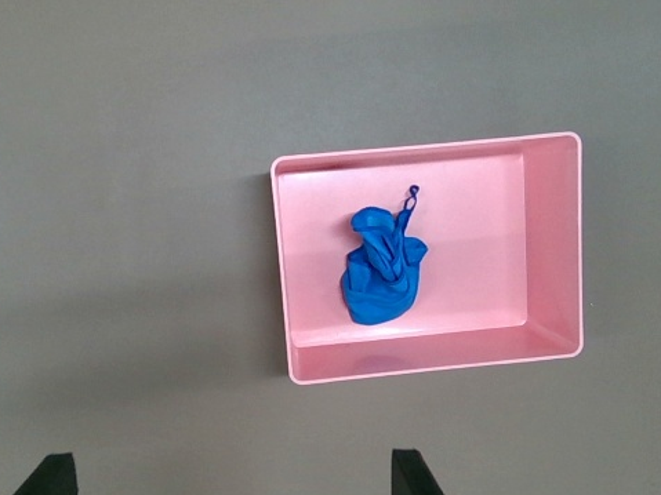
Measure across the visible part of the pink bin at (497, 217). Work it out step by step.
Real size ≈ 33.4 cm
Edge pixels: (281, 271), (580, 246)
Size in pixels = sqrt((580 - 281)^2 + (271 - 246)^2) = 300 px
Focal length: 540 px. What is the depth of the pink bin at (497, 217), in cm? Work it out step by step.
Depth = focal length * real size / size in pixels = 540 * 33.4 / 300 = 60.1 cm
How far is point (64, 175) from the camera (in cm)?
63.1
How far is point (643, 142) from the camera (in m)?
0.642
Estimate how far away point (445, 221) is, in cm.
65.1
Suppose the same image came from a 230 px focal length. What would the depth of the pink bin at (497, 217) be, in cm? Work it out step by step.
Depth = focal length * real size / size in pixels = 230 * 33.4 / 300 = 25.6 cm
